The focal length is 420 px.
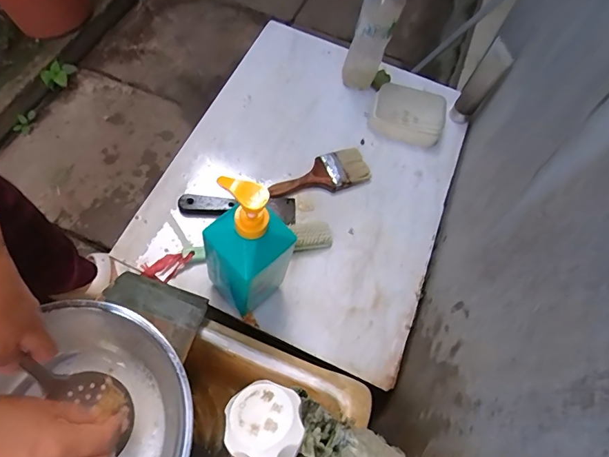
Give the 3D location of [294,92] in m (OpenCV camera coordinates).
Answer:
(-0.021, -0.263, 0.804)

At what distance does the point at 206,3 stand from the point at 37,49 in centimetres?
58.2

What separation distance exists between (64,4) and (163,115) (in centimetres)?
51.7

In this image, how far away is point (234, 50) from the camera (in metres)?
1.283

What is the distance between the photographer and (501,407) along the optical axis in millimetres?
320

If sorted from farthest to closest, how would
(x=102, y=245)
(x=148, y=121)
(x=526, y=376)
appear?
(x=148, y=121)
(x=102, y=245)
(x=526, y=376)

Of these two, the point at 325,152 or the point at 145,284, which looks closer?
the point at 145,284

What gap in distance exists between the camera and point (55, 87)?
117.8 centimetres

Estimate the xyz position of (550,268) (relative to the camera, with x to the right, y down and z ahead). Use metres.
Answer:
(0.181, 0.029, 0.332)

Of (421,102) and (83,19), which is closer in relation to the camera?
(421,102)

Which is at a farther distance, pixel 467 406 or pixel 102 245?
pixel 102 245

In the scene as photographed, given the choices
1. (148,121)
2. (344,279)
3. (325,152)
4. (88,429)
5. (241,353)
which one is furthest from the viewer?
(148,121)

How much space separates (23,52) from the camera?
1.201 meters

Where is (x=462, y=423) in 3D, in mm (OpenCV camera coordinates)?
(129, 161, 367)

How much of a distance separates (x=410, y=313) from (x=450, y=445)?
0.937 ft

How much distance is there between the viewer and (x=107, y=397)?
42.4cm

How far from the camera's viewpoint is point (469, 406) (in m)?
0.365

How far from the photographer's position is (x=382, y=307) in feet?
2.141

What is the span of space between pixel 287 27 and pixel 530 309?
757 mm

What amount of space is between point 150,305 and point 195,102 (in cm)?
85.3

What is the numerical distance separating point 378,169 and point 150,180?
64.6 cm

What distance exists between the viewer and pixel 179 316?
530mm

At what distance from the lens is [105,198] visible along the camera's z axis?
1061mm
